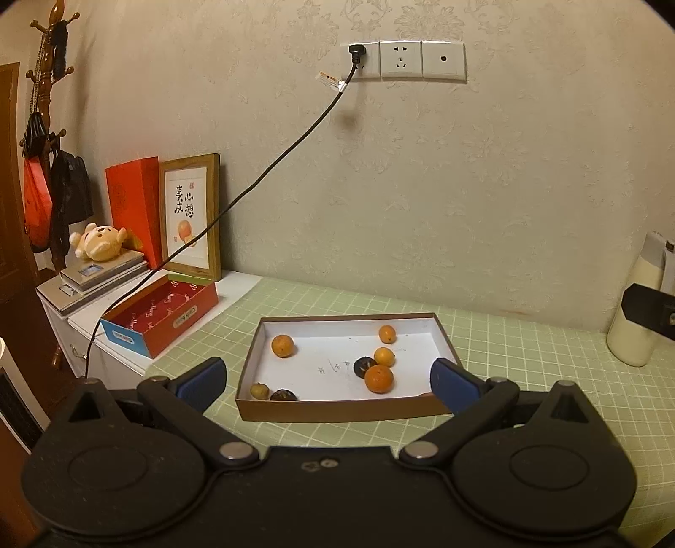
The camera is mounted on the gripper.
1. Please tell me the depth of the point at x=526, y=177 as seen from the camera. [centimetres]
50.8 cm.
2. Which of the point at x=91, y=294 or the point at x=115, y=373 is the shorter distance from the camera?
The point at x=115, y=373.
3. For this image, determine the depth of the point at x=182, y=339. [centimetres]
58.3 cm.
4. I'd like the distance from the camera to the point at x=570, y=386. [centimetres]
7.7 cm.
